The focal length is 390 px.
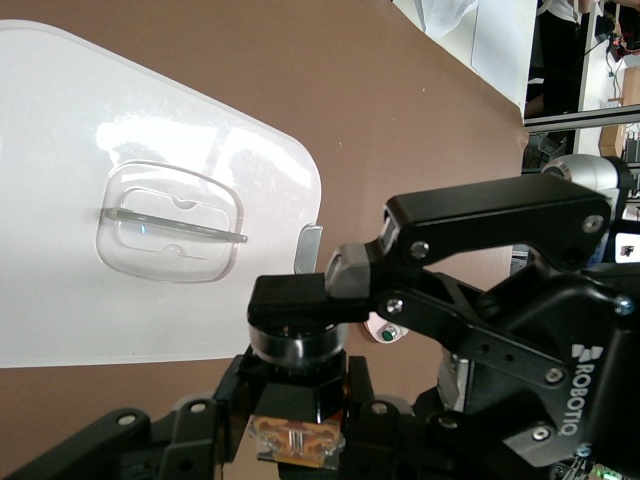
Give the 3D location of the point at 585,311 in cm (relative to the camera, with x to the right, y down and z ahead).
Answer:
(8.6, 2.2, 12.5)

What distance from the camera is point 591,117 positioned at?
1105mm

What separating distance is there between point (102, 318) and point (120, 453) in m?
0.228

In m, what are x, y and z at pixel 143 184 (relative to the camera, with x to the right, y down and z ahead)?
(-0.143, -0.048, 0.307)

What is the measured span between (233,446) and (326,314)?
5.4cm

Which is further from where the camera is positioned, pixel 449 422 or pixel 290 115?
pixel 290 115

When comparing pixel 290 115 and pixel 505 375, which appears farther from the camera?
pixel 290 115

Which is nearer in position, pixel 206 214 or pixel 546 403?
pixel 546 403

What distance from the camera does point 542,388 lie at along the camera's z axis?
13.2 cm

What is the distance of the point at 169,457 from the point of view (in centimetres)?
8.9

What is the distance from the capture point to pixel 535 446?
5.47 inches

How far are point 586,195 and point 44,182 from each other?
30.7 cm

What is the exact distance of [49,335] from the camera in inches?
10.72

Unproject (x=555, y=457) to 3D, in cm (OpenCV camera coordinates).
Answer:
(8.5, 7.8, 14.1)

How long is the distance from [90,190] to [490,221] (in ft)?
0.911

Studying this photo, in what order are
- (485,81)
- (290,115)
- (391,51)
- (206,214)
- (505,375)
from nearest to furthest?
(505,375)
(206,214)
(290,115)
(391,51)
(485,81)

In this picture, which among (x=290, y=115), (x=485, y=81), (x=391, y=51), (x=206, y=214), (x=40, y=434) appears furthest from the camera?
(x=485, y=81)

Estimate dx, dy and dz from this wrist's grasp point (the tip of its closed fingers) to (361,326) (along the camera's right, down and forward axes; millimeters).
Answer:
(86, 99, 596)

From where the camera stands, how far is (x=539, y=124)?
1237mm

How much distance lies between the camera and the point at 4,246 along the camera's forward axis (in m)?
0.250

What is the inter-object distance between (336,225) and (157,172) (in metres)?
0.401

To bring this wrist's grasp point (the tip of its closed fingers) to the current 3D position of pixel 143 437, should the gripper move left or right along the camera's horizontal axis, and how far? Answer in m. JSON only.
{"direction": "left", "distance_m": 0.040}

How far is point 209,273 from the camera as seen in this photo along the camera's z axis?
35.6 cm

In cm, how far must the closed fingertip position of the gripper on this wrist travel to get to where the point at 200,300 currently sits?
21.4

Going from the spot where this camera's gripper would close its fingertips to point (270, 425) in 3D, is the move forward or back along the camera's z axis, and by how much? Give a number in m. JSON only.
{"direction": "back", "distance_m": 0.028}

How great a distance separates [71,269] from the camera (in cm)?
27.8

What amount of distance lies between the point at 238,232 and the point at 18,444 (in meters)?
0.317
